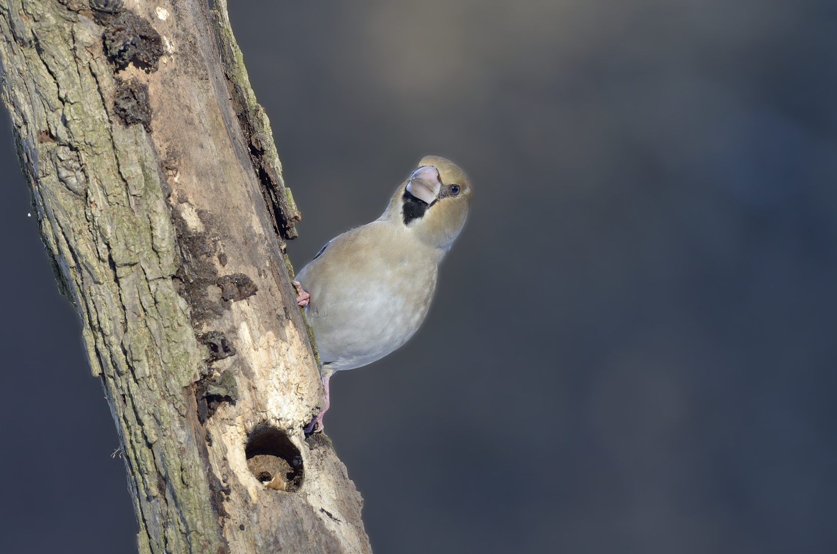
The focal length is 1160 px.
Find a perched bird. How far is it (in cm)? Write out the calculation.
Position in the image: (384, 271)
Edge pixels: (306, 432), (457, 165)
Apparent size = √((457 − 306)² + (432 − 165)²) = 307 px
Physical size ≈ 14.9 cm
Depth = focal length × physical size / apparent size = 1160 × 14.9 / 307 = 56.3 cm
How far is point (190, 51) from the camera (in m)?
0.422
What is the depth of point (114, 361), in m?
0.406
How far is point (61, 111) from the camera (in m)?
0.403
